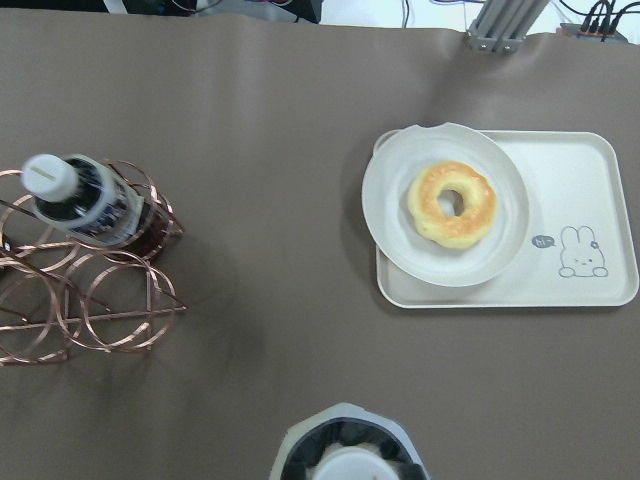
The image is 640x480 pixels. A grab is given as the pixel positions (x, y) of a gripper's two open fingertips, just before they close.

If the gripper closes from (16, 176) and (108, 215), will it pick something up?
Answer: Yes

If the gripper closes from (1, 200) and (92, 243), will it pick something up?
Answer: No

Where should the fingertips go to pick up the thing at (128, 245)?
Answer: [[14, 179], [120, 171]]

